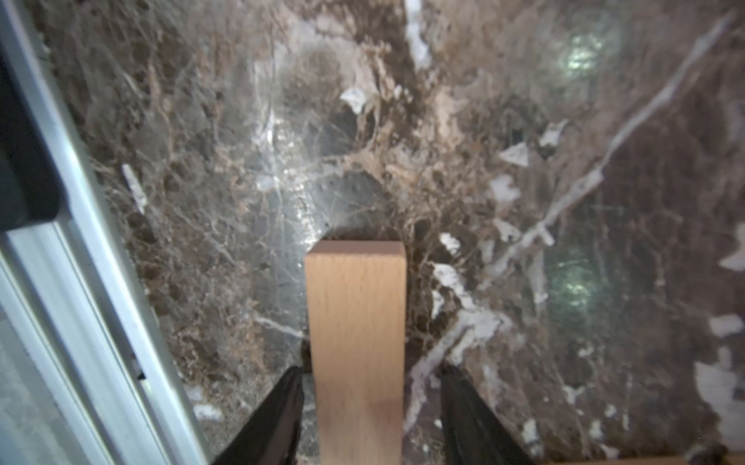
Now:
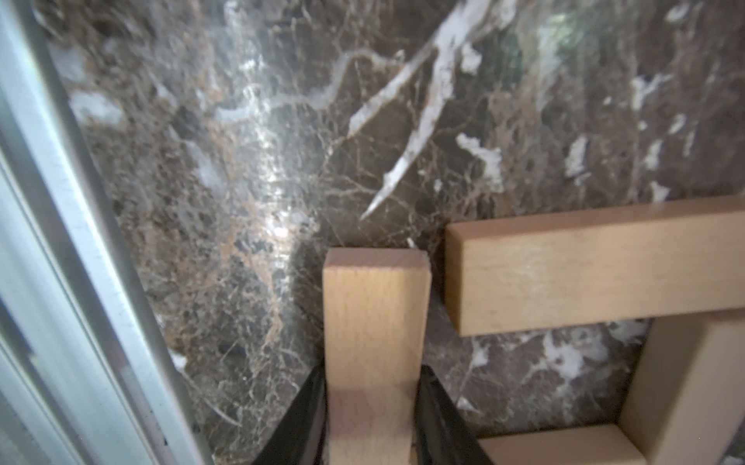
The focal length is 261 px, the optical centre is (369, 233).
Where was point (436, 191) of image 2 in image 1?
[425, 451]
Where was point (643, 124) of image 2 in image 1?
[580, 410]
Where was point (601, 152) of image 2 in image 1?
[551, 427]
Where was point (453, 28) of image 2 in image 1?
[421, 368]
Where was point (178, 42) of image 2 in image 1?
[252, 381]
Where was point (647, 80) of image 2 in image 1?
[575, 386]
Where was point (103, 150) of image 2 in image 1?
[210, 431]
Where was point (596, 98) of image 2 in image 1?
[536, 397]
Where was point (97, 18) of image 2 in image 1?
[209, 373]
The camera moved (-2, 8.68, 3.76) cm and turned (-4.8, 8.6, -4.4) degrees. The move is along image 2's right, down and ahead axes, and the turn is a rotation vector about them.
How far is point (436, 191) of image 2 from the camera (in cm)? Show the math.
Same point in image 1: (425, 451)
Lens distortion: small, but non-square pixels can throw off triangulation
Depth by eye ≈ 7.8 cm
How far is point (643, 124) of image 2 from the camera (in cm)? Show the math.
Same point in image 1: (580, 410)
Lens distortion: small, but non-square pixels can throw off triangulation
Depth by eye ≈ 7.4 cm
